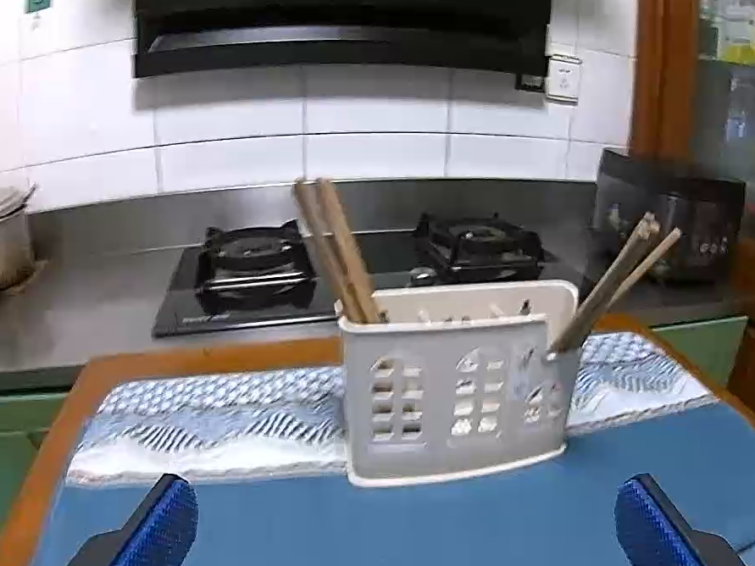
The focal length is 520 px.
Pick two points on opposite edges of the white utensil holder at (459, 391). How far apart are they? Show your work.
Real span ≈ 15.7 cm
Edge pixels: (456, 286), (467, 476)
Span in pixels = √((467 − 456)² + (476 − 286)²) = 190 px
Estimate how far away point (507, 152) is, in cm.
120.5
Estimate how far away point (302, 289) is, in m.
0.85
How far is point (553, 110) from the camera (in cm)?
118.3
